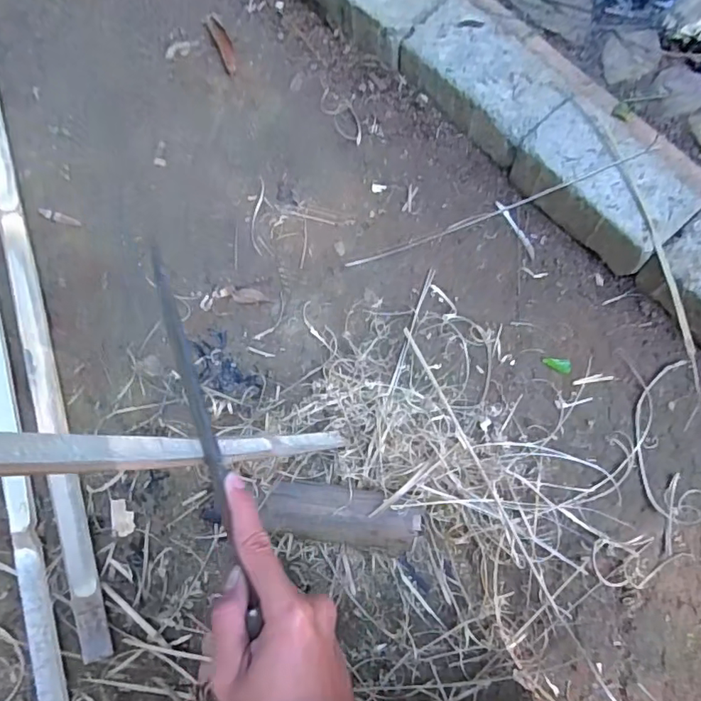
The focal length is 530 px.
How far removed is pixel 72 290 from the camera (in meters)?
0.741

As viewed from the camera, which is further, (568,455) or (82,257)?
(82,257)

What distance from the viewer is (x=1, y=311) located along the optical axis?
0.716m

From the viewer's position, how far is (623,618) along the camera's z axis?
0.545 meters

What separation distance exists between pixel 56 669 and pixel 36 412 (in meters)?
0.301

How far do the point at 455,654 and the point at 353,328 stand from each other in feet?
1.348

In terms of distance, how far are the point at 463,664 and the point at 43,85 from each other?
946 mm

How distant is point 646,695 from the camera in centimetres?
51.4

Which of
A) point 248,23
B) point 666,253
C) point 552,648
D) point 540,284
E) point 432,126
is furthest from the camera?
point 248,23

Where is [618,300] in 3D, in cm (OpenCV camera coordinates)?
(34.4, -5.5, 68.4)

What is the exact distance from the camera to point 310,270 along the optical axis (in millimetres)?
737

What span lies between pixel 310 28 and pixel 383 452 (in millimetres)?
614

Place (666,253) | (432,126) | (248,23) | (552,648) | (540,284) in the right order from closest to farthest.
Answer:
(552,648) < (666,253) < (540,284) < (432,126) < (248,23)

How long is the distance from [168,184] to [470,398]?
50.2 cm

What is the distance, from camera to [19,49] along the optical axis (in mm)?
870

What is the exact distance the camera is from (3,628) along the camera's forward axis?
57.6 cm

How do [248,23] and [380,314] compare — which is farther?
[248,23]

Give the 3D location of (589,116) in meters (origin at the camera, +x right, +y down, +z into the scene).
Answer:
(0.292, -0.270, 0.693)

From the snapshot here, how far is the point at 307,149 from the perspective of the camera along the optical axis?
800mm

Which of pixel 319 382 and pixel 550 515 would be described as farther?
pixel 319 382

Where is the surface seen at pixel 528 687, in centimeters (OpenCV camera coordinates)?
(19.6, 36.9, 51.3)

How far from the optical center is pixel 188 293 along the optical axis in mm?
732

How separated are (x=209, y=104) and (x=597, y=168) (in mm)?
526
